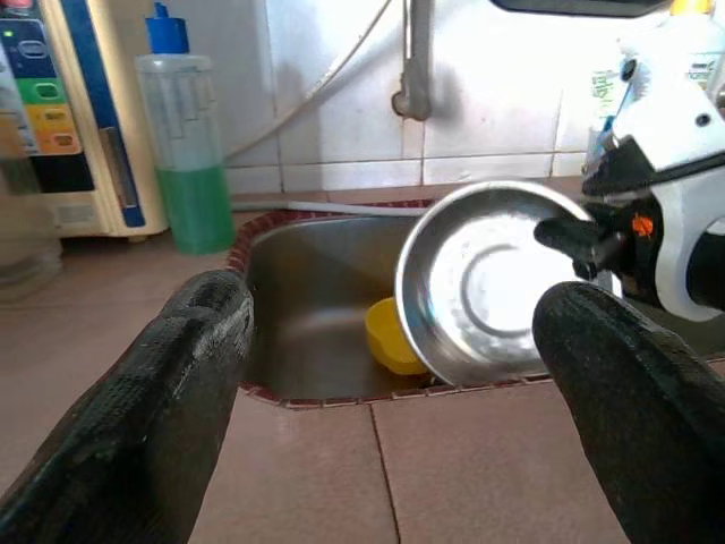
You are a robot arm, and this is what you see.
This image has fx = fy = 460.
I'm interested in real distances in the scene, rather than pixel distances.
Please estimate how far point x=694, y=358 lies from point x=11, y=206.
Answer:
44.0 centimeters
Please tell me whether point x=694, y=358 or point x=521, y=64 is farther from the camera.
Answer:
point x=521, y=64
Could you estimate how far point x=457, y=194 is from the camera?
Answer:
31.5 centimeters
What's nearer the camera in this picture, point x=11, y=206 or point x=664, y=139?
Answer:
point x=664, y=139
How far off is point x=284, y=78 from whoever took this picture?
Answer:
53.3 centimeters
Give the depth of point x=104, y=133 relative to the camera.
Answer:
36.8 centimeters
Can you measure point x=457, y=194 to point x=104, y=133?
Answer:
28.6 centimeters
